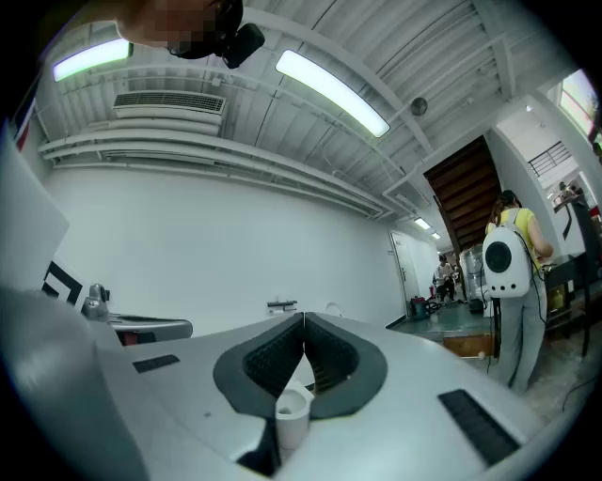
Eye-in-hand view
The z-distance from the camera to pixel [417, 218] is 334 cm.
The vector from pixel [198, 319] to pixel [280, 251] has a length of 115 cm.
The distance from pixel [388, 129] to pixel [417, 218] is 320 cm.
From the viewpoint of this photo, pixel [388, 129] is 117 cm away.
Pixel [312, 212] is farther from the camera than pixel [198, 319] by 120 cm.
